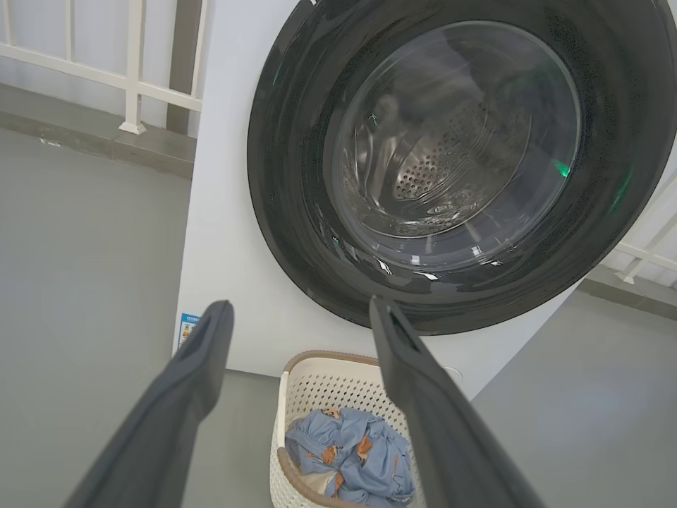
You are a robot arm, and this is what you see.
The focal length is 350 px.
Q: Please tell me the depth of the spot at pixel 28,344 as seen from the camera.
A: 19.2 inches
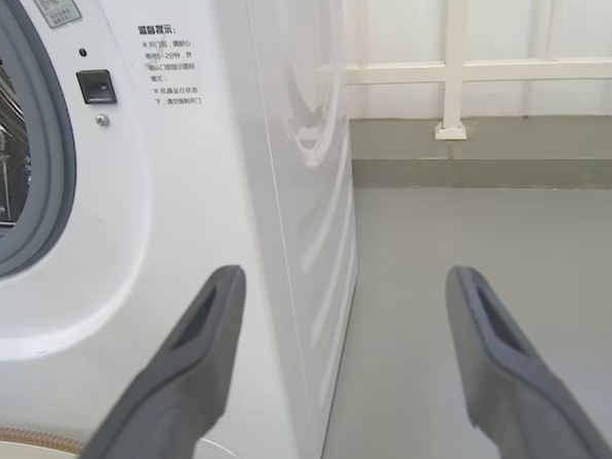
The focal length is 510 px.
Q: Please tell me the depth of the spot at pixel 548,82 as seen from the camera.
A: 42.1 inches
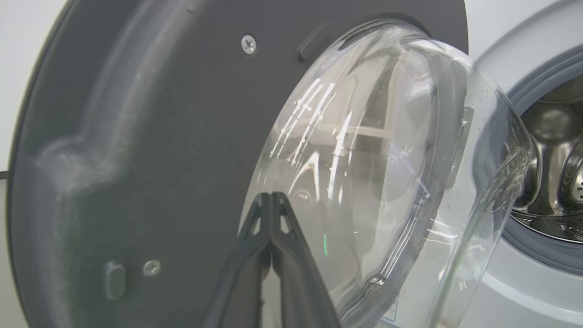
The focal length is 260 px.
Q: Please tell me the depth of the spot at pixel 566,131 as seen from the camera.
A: 13.8 inches
